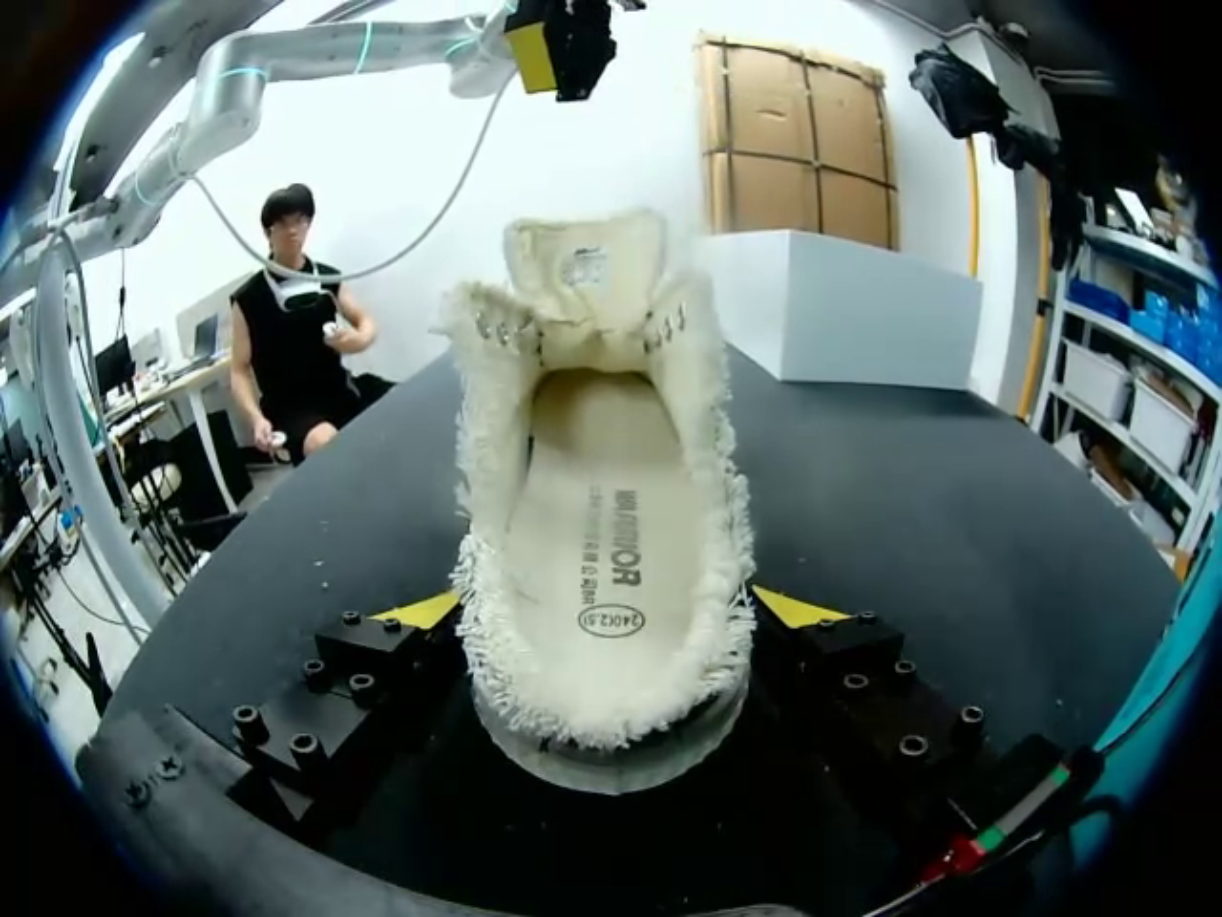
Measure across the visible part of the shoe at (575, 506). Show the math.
True size: about 7.1 cm
Edges: (469, 515), (745, 492)
Size in pixels = sqrt((745 - 469)^2 + (515 - 492)^2) = 277 px
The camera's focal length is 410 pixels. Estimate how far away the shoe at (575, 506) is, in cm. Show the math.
Distance from the camera = focal length * true size / size in pixels = 410 * 7.1 / 277 = 10.5 cm
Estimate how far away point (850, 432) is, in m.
0.253
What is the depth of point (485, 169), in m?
1.213
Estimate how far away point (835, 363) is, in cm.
34.7
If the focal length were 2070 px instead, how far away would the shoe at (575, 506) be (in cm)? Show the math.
Distance from the camera = focal length * true size / size in pixels = 2070 * 7.1 / 277 = 53.1 cm
